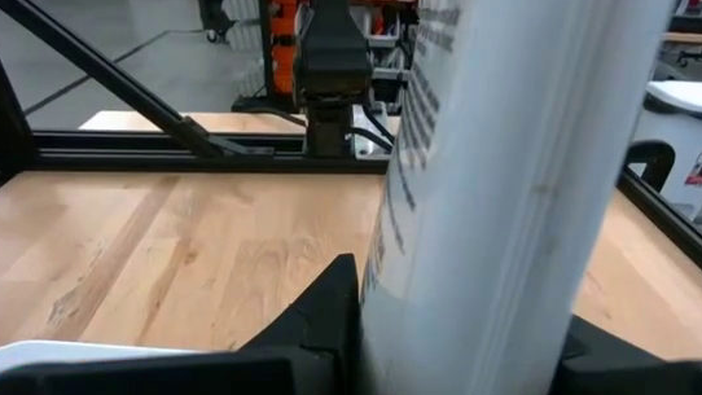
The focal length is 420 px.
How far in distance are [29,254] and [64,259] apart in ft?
0.111

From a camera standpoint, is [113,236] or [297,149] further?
[297,149]

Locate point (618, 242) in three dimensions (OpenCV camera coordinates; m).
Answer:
(0.277, 0.047, 0.413)

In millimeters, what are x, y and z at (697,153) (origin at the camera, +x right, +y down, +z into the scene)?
(1424, -182, 1617)

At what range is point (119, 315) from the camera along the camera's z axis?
13.15 inches

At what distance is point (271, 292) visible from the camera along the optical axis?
35.5cm

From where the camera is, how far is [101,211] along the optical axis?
1.476 feet

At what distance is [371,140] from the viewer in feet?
1.720

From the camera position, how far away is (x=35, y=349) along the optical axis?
0.217 metres

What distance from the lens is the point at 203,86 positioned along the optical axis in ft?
9.756

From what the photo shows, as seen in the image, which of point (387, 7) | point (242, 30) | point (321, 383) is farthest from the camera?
point (242, 30)

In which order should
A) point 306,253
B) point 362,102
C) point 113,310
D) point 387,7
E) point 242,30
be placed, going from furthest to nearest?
1. point 242,30
2. point 387,7
3. point 362,102
4. point 306,253
5. point 113,310

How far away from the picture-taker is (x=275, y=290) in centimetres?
35.7

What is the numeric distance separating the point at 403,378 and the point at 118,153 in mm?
554

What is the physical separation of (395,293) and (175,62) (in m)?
3.771

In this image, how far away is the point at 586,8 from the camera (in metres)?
0.042

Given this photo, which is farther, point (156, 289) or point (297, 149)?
point (297, 149)

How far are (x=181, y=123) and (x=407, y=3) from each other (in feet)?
5.958

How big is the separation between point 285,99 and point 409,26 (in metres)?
0.882

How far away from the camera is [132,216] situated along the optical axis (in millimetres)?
444

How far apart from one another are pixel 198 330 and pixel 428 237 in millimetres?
308

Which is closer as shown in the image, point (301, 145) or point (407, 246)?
point (407, 246)

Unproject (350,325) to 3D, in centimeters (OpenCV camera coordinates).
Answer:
(0.0, 2.1, 7.0)
